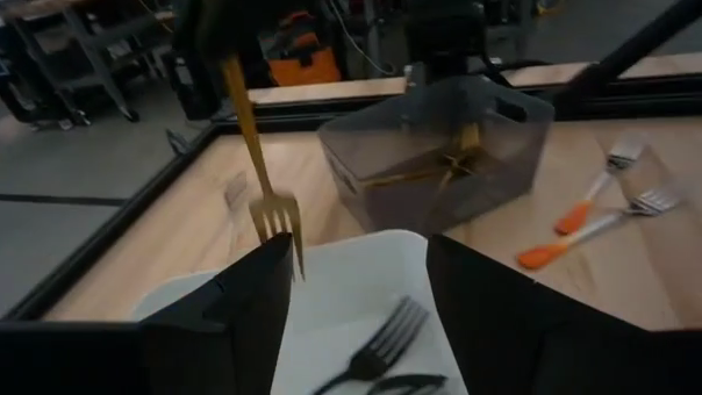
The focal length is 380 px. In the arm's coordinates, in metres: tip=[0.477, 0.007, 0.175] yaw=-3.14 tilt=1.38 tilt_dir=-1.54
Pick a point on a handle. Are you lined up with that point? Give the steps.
Handle: at (230, 67)
Spot straight below the gripper: below the picture
Offset right in the picture: about -0.040 m
Offset up in the picture: about 0.058 m
Picture right, in the arm's axes = (cos(yaw), sin(yaw)) = (cos(-3.14), sin(-3.14)) = (-1.000, -0.002)
Picture up, in the arm's axes = (-sin(yaw), cos(yaw)) = (0.002, -1.000)
Move = offset right * picture right + offset up * picture up = -0.040 * (-1.000, -0.002) + 0.058 * (0.002, -1.000) = (0.040, -0.058) m
Goal = tip + move = (0.477, 0.007) + (0.040, -0.058) = (0.517, -0.051) m
Length of the move = sqrt(0.040^2 + (-0.058)^2) = 0.070 m
Lined up (within 0.02 m)? 0.070 >= 0.02, so no
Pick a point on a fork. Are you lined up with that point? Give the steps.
Fork: at (378, 356)
Spot straight below the gripper: below the picture
Offset right in the picture: about -0.006 m
Offset up in the picture: about 0.078 m
Picture right, in the arm's axes = (cos(yaw), sin(yaw)) = (cos(-3.14), sin(-3.14)) = (-1.000, -0.002)
Picture up, in the arm's axes = (-sin(yaw), cos(yaw)) = (0.002, -1.000)
Move = offset right * picture right + offset up * picture up = -0.006 * (-1.000, -0.002) + 0.078 * (0.002, -1.000) = (0.006, -0.078) m
Goal = tip + move = (0.477, 0.007) + (0.006, -0.078) = (0.483, -0.071) m
Length of the move = sqrt(0.006^2 + (-0.078)^2) = 0.078 m
Lined up (within 0.02 m)? 0.078 >= 0.02, so no
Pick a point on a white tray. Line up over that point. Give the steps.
White tray: at (365, 268)
Spot straight below the gripper: below the picture
Offset right in the picture: about -0.006 m
Offset up in the picture: about 0.112 m
Picture right, in the arm's axes = (cos(yaw), sin(yaw)) = (cos(-3.14), sin(-3.14)) = (-1.000, -0.002)
Picture up, in the arm's axes = (-sin(yaw), cos(yaw)) = (0.002, -1.000)
Move = offset right * picture right + offset up * picture up = -0.006 * (-1.000, -0.002) + 0.112 * (0.002, -1.000) = (0.006, -0.112) m
Goal = tip + move = (0.477, 0.007) + (0.006, -0.112) = (0.483, -0.105) m
Length of the move = sqrt(0.006^2 + (-0.112)^2) = 0.112 m
Lined up already (within 0.02 m)? 0.112 >= 0.02, so no
